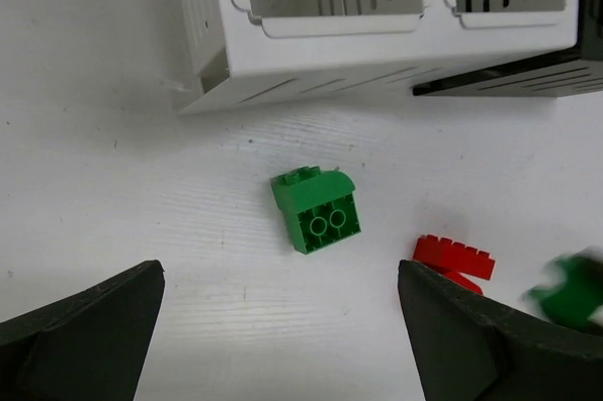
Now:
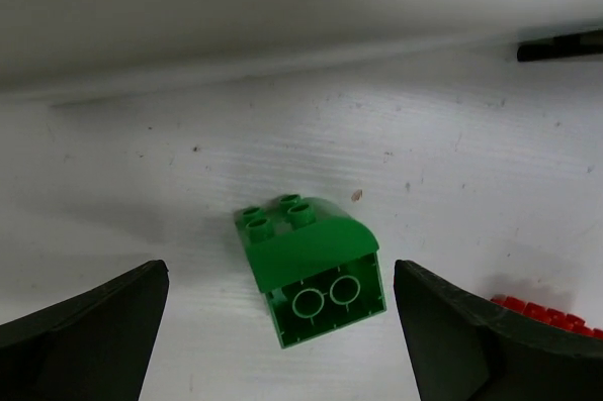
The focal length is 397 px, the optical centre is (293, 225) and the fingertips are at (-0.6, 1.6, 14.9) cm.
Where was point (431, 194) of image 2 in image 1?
[376, 169]
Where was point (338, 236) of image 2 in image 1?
[334, 181]
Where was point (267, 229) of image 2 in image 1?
[297, 178]
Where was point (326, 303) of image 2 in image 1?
[328, 226]
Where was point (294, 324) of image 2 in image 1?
[311, 240]
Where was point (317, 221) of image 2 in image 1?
[322, 173]
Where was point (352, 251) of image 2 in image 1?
[340, 192]
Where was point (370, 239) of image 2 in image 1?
[350, 184]
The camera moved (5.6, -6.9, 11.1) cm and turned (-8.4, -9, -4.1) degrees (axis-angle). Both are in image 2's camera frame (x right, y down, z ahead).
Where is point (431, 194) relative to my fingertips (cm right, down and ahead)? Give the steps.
Match in image 1: (376, 169)
Lens distortion: small
With the camera's turn undone = (376, 169) rotated by (8.4, 9, 4.1) degrees = (454, 113)
Parallax in y = 113 - 194 = -81 px
Pixels from centre = 113 - 225 = -112 px
Depth = (focal length * move down - pixels from centre * move ahead) / parallax = (397 * (-6.9) - (-112) * 11.1) / (-81) = (-2739.3 - (-1243.2)) / (-81) = -1496.1 / (-81) = 18.5 cm
Right of the camera = (x - centre x) * depth / focal length = (431 - 293) * 18.5 / 397 = 6.4 cm
Down from the camera = (y - centre y) * depth / focal length = (194 - 225) * 18.5 / 397 = -1.4 cm
From the fingertips = (right, down, depth) - fingertips = (6.4, -1.4, 18.5) - (-0.6, 1.6, 14.9) = (7.0, -3.0, 3.6) cm
Would closing now pinch that exact spot? no
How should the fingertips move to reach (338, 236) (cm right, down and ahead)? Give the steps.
Match in image 1: (334, 181)
Lens distortion: small
With the camera's turn undone = (334, 181) rotated by (8.4, 9, 4.1) degrees = (406, 124)
Parallax in y = 124 - 236 = -112 px
Pixels from centre = 124 - 225 = -101 px
Depth = (focal length * move down - pixels from centre * move ahead) / parallax = (397 * (-6.9) - (-101) * 11.1) / (-112) = (-2739.3 - (-1121.1)) / (-112) = -1618.2 / (-112) = 14.4 cm
Right of the camera = (x - centre x) * depth / focal length = (338 - 293) * 14.4 / 397 = 1.6 cm
Down from the camera = (y - centre y) * depth / focal length = (236 - 225) * 14.4 / 397 = 0.4 cm
From the fingertips = (right, down, depth) - fingertips = (1.6, 0.4, 14.4) - (-0.6, 1.6, 14.9) = (2.2, -1.2, -0.5) cm
Would closing now pinch that exact spot? maybe
